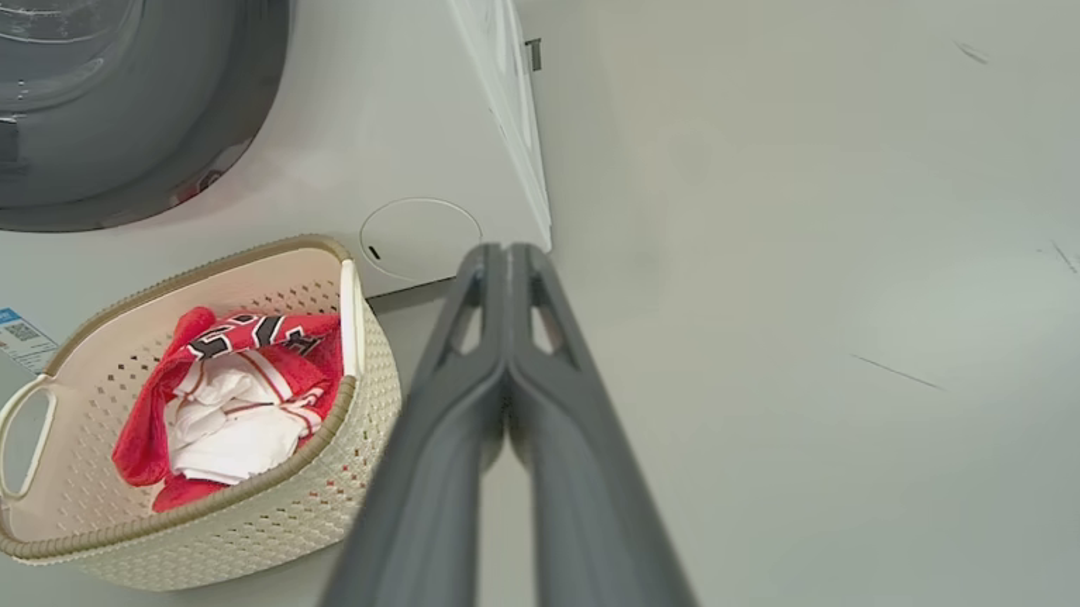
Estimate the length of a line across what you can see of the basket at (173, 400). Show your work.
True size ≈ 24.7 cm
Opposite edges: (136, 296), (236, 576)
Size in pixels = √((236 - 136)² + (576 - 296)²) = 297 px
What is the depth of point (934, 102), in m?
0.635
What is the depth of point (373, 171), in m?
0.554
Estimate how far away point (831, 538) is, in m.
0.421
